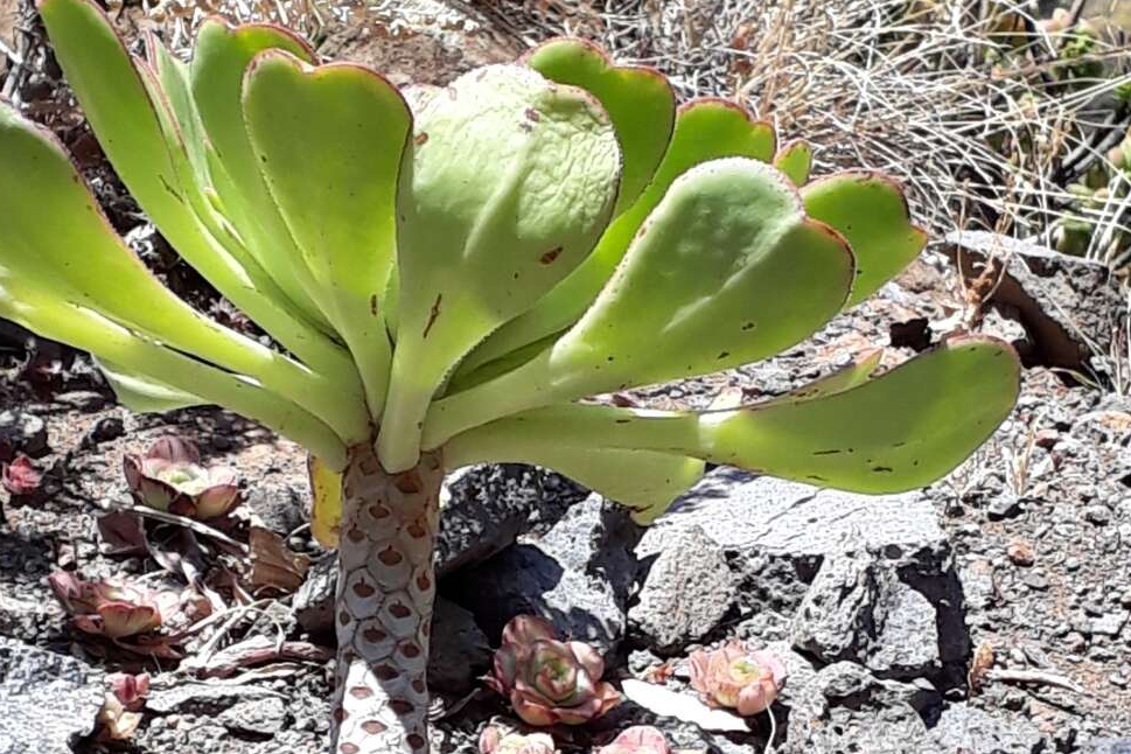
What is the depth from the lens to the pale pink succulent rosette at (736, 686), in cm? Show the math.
Opposite edges: (687, 676), (786, 676)
Physical size across the view ≈ 3.5 cm
Apparent size = 786 − 687 = 99 px
Focal length ≈ 1820 px
Distance = focal length × physical size / apparent size = 1820 × 3.5 / 99 = 64.3 cm
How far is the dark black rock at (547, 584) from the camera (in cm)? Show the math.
Opposite edges: (451, 583), (635, 583)
Physical size across the view ≈ 6.9 cm
Apparent size = 635 − 451 = 184 px
Distance = focal length × physical size / apparent size = 1820 × 6.9 / 184 = 68.2 cm
